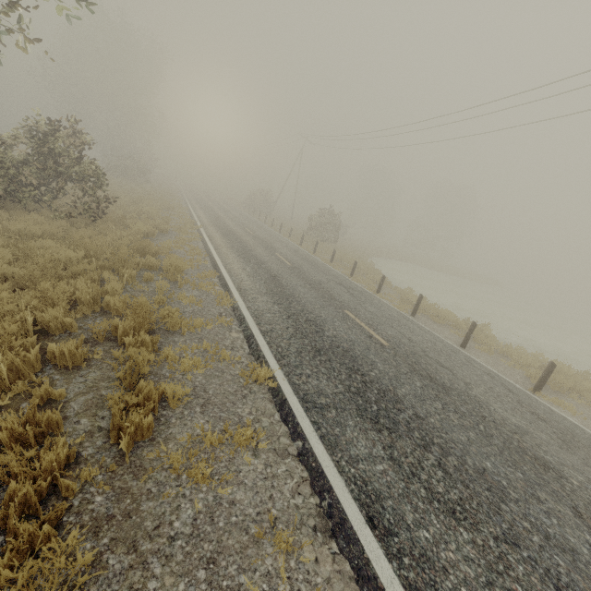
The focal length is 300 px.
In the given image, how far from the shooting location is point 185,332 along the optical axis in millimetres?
6098

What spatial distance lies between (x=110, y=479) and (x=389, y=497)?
3.15 meters

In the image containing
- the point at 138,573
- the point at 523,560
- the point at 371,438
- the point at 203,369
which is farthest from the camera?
the point at 203,369

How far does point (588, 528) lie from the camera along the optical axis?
391cm

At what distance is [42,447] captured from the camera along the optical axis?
289 cm

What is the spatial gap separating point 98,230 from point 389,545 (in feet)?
39.8

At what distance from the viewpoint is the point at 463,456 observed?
4.58 m

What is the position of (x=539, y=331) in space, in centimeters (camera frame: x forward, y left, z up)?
(2127, -1758, -256)

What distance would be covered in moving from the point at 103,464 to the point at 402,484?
3.55 metres

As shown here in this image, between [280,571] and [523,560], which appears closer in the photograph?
[280,571]

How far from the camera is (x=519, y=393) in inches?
304

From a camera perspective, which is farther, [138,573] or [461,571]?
[461,571]

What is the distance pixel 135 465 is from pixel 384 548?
279 centimetres

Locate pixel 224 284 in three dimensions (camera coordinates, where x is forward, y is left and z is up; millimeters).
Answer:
(9484, 2267, 341)

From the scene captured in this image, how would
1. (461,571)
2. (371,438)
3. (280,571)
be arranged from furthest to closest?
1. (371,438)
2. (461,571)
3. (280,571)

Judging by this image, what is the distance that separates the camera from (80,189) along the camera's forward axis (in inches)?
484

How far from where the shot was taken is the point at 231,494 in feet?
10.8

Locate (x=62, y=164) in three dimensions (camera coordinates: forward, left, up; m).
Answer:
(10.83, 8.54, 4.79)

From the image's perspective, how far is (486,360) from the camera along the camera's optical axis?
33.3 feet

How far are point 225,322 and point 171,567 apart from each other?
189 inches

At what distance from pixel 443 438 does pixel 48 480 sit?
523 cm

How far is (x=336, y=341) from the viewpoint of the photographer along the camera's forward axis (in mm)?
7391

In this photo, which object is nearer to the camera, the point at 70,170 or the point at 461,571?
the point at 461,571
